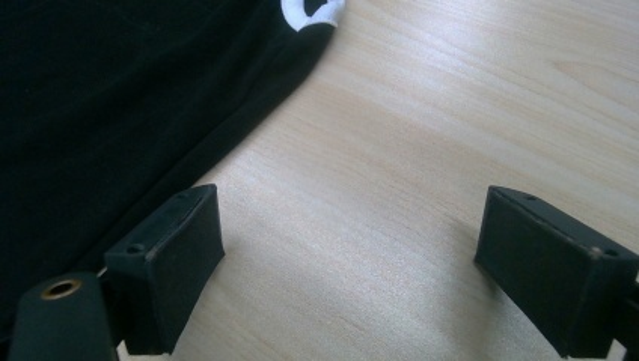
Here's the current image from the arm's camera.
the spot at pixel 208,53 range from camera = 14.6 centimetres.
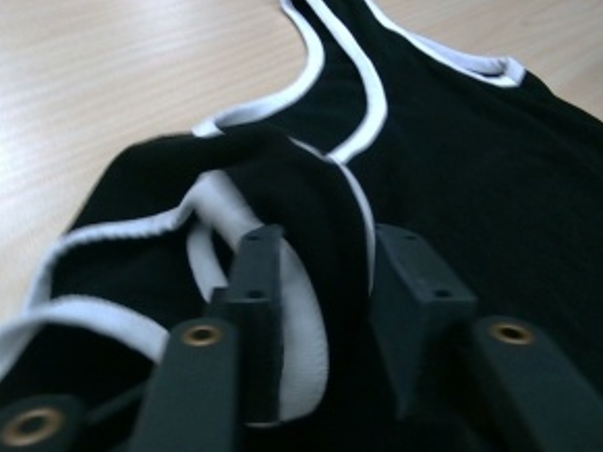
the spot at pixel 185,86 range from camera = 26.9 centimetres.
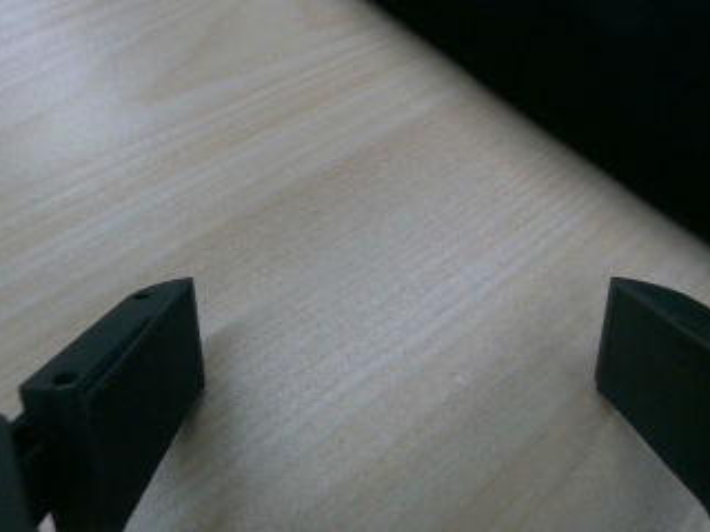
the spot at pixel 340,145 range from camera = 14.3 centimetres.
